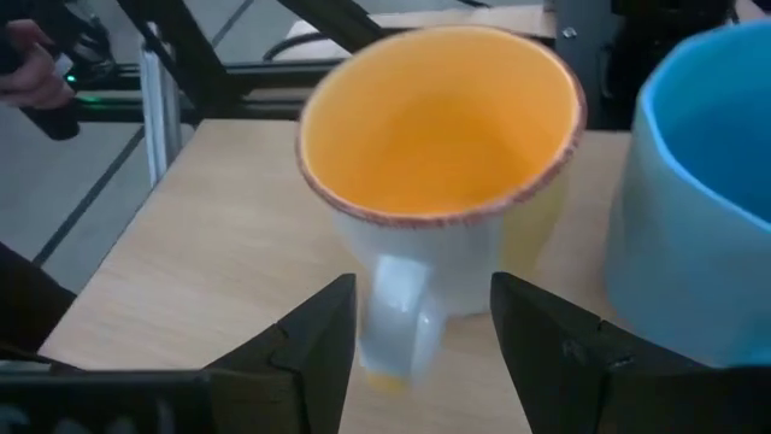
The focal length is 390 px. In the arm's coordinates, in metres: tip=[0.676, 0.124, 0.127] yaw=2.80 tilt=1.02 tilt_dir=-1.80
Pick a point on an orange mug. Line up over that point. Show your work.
Orange mug: pixel (440, 169)
Spot straight below the gripper: (444, 370)
Gap right in the image: about 0.007 m
Gap up in the image: about 0.074 m
Image right, in the arm's axes = (cos(yaw), sin(yaw)) = (cos(2.80), sin(2.80)) = (-0.942, 0.335)
Image up, in the arm's axes = (-sin(yaw), cos(yaw)) = (-0.335, -0.942)
Move = gap right * image right + gap up * image up = 0.007 * (-0.942, 0.335) + 0.074 * (-0.335, -0.942) = (-0.031, -0.067) m
Target = tip + move = (0.676, 0.124) + (-0.031, -0.067) = (0.645, 0.057) m
Distance to move = sqrt((-0.031)^2 + (-0.067)^2) = 0.074 m
Lined up before moving (within 0.02 m)? 0.074 >= 0.02, so no
